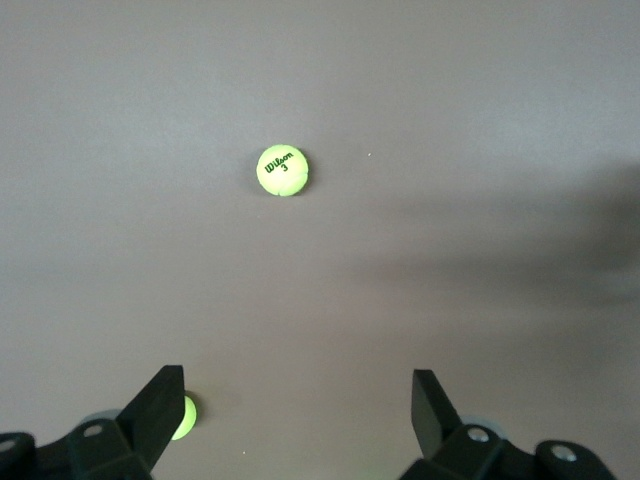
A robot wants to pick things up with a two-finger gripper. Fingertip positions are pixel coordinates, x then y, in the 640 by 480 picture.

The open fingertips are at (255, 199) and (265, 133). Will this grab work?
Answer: No

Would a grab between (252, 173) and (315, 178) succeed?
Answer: Yes

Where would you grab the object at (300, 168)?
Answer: [[281, 137], [286, 203]]

